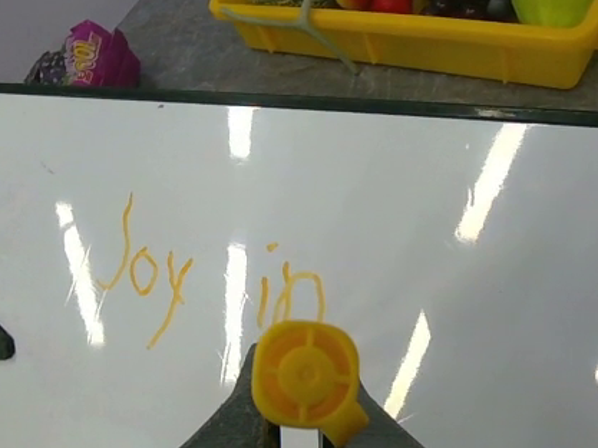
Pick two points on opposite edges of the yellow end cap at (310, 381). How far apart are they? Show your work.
Physical span: about 1.6 cm
Opposite edges: (255, 378), (359, 384)
Apparent span = sqrt((359 - 255)^2 + (384 - 378)^2) = 104 px
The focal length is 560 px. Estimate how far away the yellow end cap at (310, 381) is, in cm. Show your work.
Depth = focal length * physical span / apparent span = 560 * 1.6 / 104 = 8.6 cm
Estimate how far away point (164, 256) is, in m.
0.278
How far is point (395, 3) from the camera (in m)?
0.495
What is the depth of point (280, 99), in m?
0.245
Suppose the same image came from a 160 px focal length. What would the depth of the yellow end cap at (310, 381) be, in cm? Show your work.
Depth = focal length * physical span / apparent span = 160 * 1.6 / 104 = 2.5 cm
